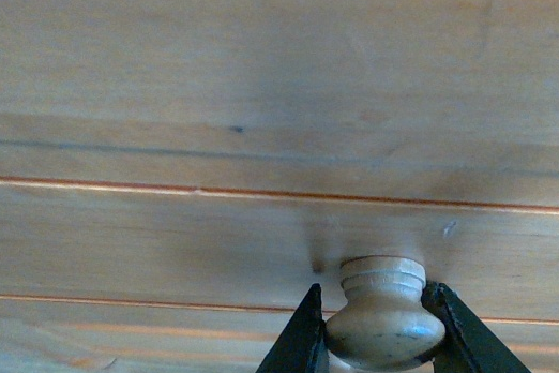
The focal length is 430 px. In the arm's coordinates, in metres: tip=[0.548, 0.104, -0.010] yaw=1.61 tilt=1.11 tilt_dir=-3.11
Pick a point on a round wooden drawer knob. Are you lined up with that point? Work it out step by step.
Round wooden drawer knob: at (383, 314)
Going straight down, the gripper lands at: (367, 297)
Offset right in the image ≈ 0.001 m
Offset up in the image ≈ -0.011 m
Image right, in the arm's axes = (cos(yaw), sin(yaw)) = (cos(1.61), sin(1.61)) = (-0.039, 0.999)
Image up, in the arm's axes = (-sin(yaw), cos(yaw)) = (-0.999, -0.039)
Move = offset right · image right + offset up · image up = 0.001 · (-0.039, 0.999) + (-0.011) · (-0.999, -0.039) = (0.011, 0.001) m
Goal = tip + move = (0.548, 0.104) + (0.011, 0.001) = (0.559, 0.105) m
Length of the move = √(0.011² + 0.001²) = 0.011 m
Lined up (within 0.02 m)? 0.011 < 0.02, so yes
